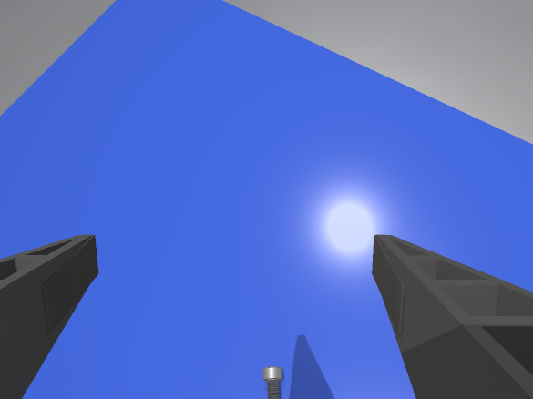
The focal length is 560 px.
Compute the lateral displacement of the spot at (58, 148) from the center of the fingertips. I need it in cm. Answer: Estimate: 18.2cm left.
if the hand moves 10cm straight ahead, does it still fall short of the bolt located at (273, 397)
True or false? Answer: True.
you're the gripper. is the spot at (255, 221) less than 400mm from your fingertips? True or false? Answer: True.
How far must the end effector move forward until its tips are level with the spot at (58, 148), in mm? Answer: That'd be 361mm.
